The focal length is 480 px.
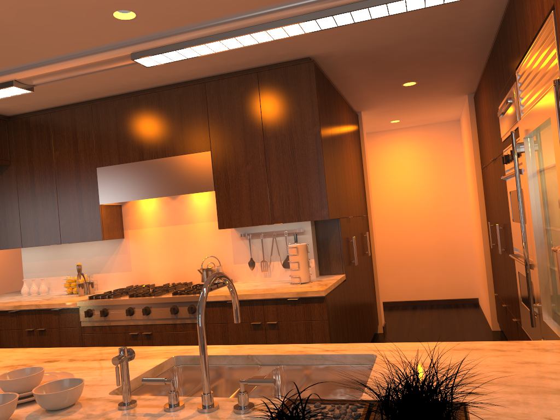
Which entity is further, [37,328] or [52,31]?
[37,328]

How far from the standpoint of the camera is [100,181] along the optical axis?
4.13 meters

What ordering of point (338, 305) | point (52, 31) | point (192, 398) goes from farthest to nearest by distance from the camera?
point (338, 305) → point (52, 31) → point (192, 398)

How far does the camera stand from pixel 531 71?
8.06ft

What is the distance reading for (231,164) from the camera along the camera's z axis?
3767 mm

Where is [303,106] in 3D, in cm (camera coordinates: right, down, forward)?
(18, -76, 359)

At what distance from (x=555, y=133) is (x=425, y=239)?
5131mm

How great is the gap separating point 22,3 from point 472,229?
582 cm

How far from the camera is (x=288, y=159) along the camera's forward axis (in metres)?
3.63

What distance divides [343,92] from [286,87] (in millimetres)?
1275

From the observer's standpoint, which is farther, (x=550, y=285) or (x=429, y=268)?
(x=429, y=268)

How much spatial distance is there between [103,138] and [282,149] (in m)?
1.60

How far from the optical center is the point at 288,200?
3.63m

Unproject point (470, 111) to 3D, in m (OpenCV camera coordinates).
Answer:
(2.09, -1.08, 5.33)

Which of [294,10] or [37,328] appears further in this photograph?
[37,328]

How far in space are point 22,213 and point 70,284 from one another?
78 centimetres

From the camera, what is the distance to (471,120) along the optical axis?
5.32m

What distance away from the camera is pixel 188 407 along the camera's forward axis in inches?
50.7

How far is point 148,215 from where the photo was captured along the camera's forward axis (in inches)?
171

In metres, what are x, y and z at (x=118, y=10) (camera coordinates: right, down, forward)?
(-0.86, -1.07, 2.59)

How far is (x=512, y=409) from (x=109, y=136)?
12.3ft

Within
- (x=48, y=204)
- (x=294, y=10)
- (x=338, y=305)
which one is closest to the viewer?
(x=294, y=10)

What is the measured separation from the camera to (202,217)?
418 centimetres
